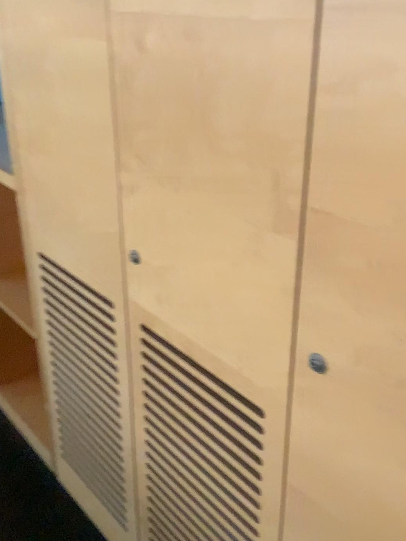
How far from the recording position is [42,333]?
6.48ft

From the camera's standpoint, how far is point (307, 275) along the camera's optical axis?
3.03ft

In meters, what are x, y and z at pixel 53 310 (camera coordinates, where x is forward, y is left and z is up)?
(1.87, 0.45, -0.12)

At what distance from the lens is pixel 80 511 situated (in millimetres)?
2023

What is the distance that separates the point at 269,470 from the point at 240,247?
0.45m

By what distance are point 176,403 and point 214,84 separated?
0.73 m

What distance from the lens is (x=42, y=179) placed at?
1.67 m

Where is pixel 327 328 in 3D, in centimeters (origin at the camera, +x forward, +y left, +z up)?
(91, -19, -9)

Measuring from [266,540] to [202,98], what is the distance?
86cm

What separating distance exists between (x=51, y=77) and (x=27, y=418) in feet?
4.69

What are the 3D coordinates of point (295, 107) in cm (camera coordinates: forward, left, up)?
(86, -13, 23)

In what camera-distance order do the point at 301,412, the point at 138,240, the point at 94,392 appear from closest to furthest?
the point at 301,412, the point at 138,240, the point at 94,392

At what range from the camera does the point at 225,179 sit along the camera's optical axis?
102 centimetres

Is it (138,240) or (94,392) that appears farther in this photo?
(94,392)

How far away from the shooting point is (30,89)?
1.59 m

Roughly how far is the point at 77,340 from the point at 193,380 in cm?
58

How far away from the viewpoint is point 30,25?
1.48 metres

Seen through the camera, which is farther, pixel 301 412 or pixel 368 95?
pixel 301 412

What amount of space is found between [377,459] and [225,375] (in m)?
0.33

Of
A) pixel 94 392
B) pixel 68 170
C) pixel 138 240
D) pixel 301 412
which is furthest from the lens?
pixel 94 392

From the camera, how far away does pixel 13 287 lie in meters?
2.40

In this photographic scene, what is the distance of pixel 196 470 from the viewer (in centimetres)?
140

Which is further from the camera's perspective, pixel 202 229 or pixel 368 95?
pixel 202 229
